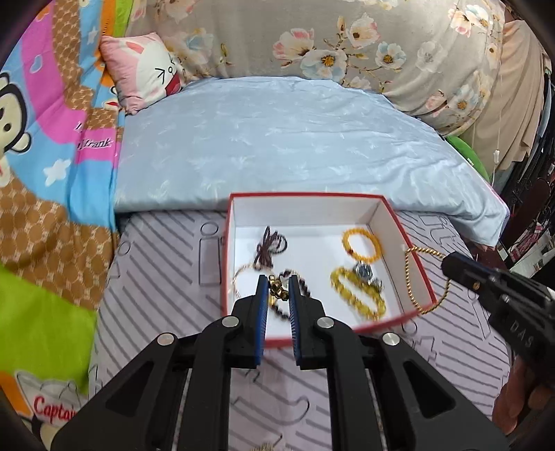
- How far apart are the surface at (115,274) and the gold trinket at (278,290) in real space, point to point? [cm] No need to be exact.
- I get 23 centimetres.
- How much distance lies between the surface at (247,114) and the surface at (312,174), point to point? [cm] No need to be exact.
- Straight line: 31 centimetres.
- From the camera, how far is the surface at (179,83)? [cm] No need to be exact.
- Around 73 centimetres.
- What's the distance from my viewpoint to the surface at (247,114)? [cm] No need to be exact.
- Close to 53 centimetres.
